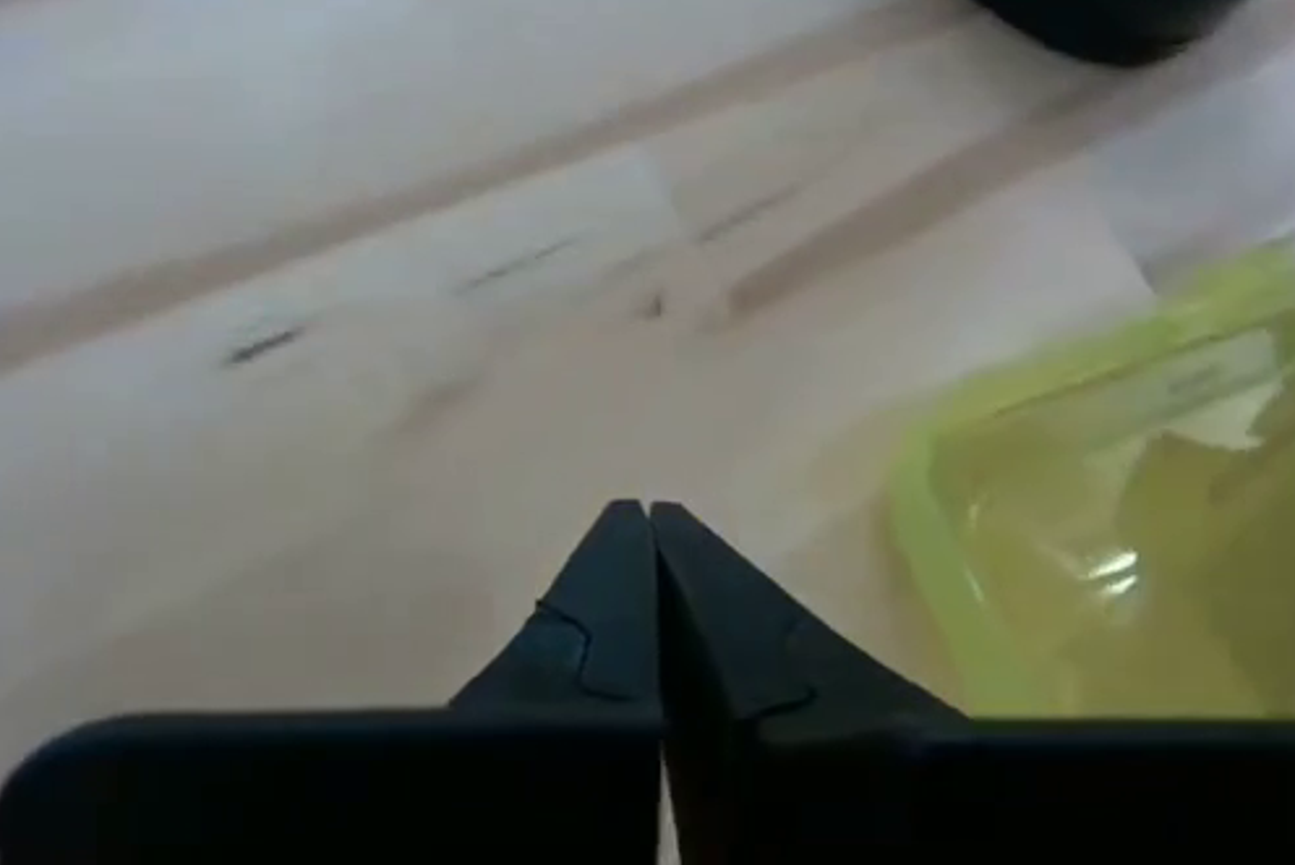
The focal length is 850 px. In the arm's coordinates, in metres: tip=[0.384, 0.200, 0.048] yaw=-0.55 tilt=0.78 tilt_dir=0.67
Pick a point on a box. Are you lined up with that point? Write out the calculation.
Box: at (1178, 500)
Going straight down, the gripper lands at: (562, 597)
Offset right in the picture: about 0.144 m
Offset up in the picture: about 0.025 m
Picture right, in the arm's axes = (cos(yaw), sin(yaw)) = (cos(-0.55), sin(-0.55)) = (0.853, -0.523)
Picture up, in the arm's axes = (-sin(yaw), cos(yaw)) = (0.523, 0.853)
Move = offset right * picture right + offset up * picture up = 0.144 * (0.853, -0.523) + 0.025 * (0.523, 0.853) = (0.136, -0.054) m
Goal = tip + move = (0.384, 0.200) + (0.136, -0.054) = (0.520, 0.146) m
Length of the move = sqrt(0.136^2 + (-0.054)^2) = 0.146 m
Lined up (within 0.02 m)? 0.146 >= 0.02, so no
